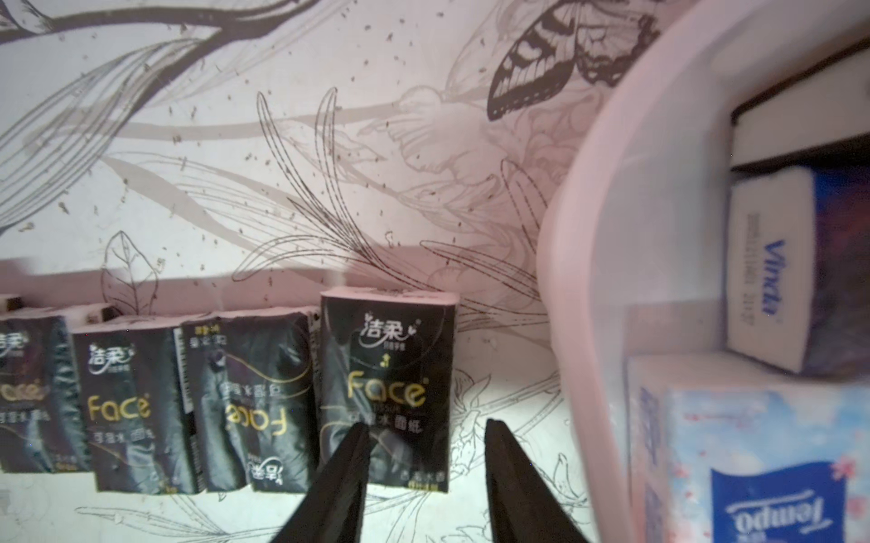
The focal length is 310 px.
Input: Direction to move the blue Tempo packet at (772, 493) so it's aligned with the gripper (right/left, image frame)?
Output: left
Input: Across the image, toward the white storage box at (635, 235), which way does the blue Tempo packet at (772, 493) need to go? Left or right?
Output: left
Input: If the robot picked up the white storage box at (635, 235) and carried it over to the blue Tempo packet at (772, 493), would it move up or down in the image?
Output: down
